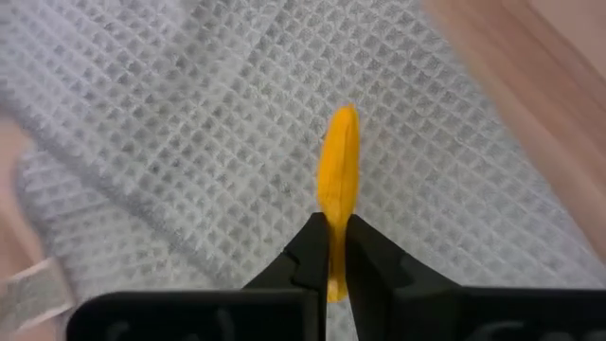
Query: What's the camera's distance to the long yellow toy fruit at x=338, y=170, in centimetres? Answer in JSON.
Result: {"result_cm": 10.5}
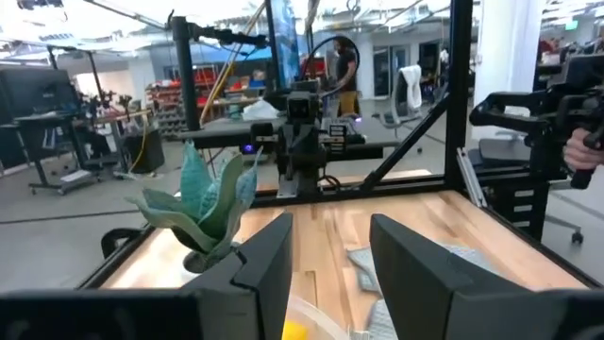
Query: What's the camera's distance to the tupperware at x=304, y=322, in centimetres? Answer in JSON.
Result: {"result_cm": 31.3}
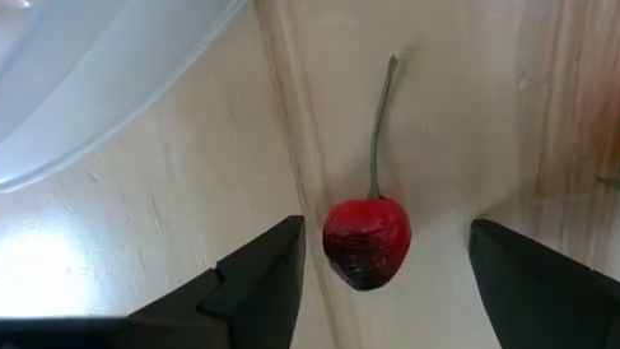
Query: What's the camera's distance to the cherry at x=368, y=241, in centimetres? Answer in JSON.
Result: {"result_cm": 9.2}
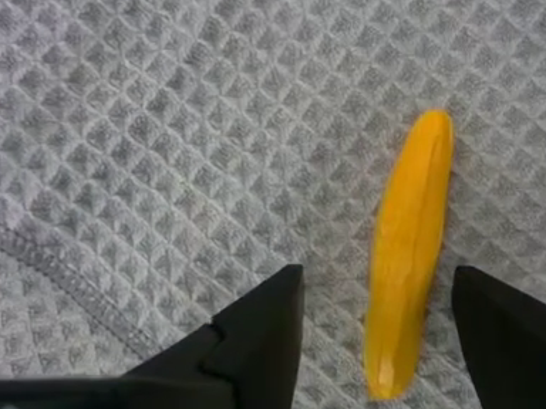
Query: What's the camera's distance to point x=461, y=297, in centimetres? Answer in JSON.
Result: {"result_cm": 9.5}
